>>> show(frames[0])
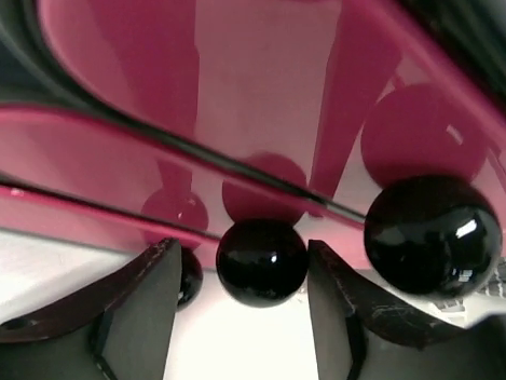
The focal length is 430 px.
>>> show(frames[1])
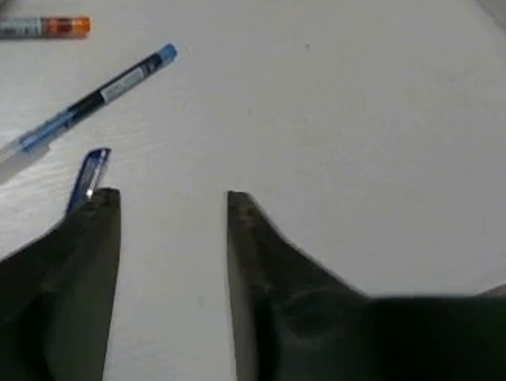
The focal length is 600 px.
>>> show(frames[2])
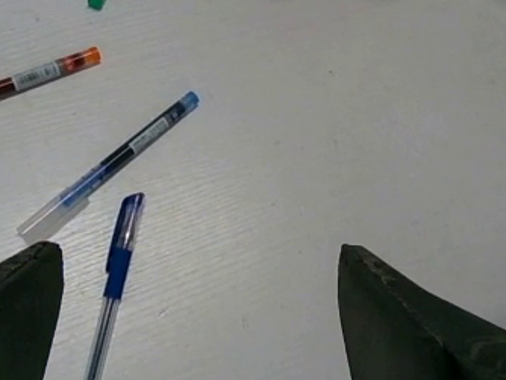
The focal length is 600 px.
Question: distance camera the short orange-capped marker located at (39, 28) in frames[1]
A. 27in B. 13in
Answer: B. 13in

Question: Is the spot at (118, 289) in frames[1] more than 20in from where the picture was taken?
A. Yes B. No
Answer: B. No

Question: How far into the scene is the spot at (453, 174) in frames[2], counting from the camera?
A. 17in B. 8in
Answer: A. 17in

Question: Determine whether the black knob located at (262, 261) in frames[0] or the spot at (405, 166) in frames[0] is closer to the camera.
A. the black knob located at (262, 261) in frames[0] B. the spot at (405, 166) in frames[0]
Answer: B. the spot at (405, 166) in frames[0]

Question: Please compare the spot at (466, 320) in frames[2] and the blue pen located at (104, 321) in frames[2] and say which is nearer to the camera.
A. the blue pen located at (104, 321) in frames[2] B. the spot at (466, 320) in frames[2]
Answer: B. the spot at (466, 320) in frames[2]

